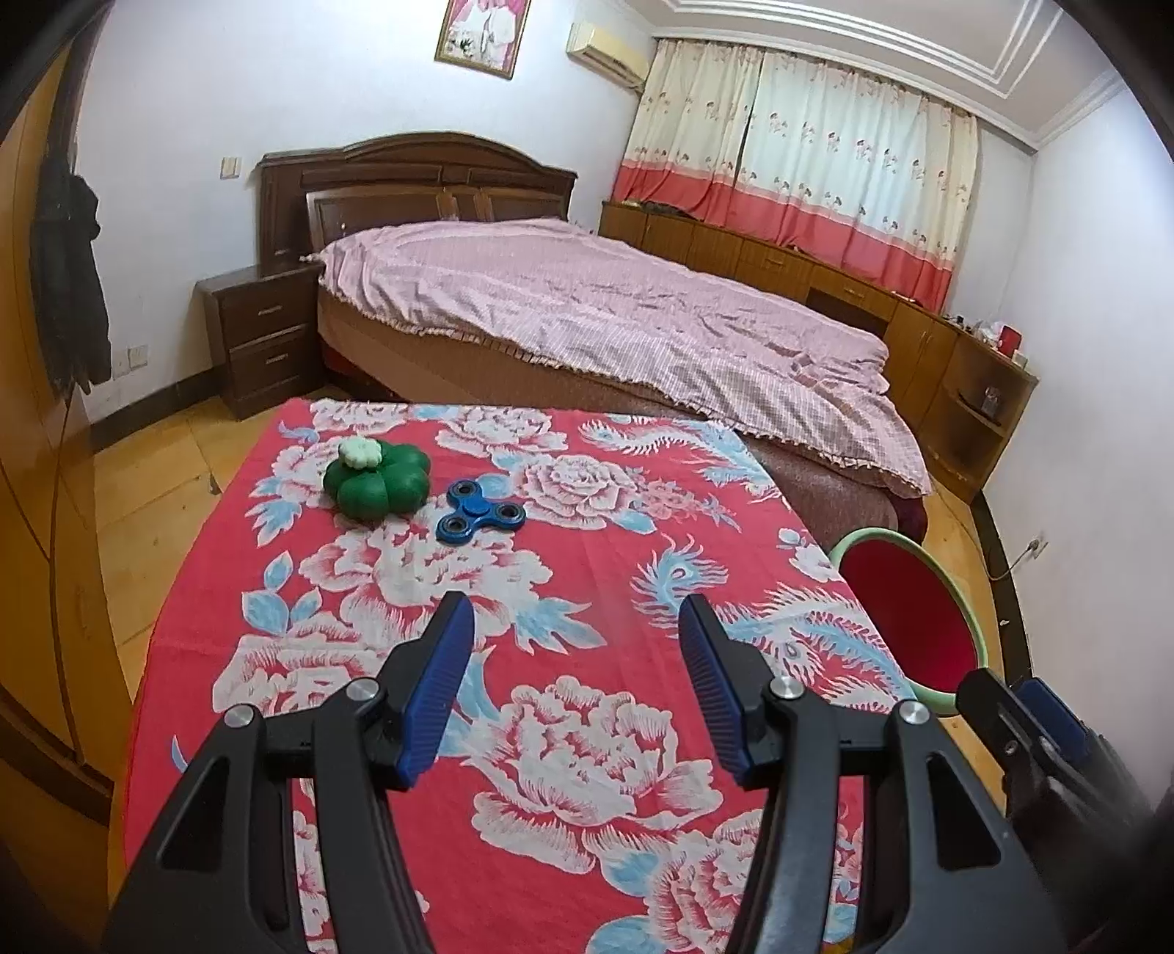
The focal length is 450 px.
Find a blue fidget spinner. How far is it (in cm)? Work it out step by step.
Pixel: (479, 512)
Endpoints: (452, 509), (518, 528)
Apparent span = sqrt((518 - 452)^2 + (528 - 509)^2) = 69 px
Physical span ≈ 5.5 cm
Distance = focal length * physical span / apparent span = 450 * 5.5 / 69 = 35.9 cm
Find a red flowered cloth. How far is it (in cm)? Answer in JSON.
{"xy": [588, 588], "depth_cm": 31.7}
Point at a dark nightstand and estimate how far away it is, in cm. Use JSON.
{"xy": [257, 338], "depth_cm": 122.6}
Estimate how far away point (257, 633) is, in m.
0.228
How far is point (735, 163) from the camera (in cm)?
254.2
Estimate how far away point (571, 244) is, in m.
2.060
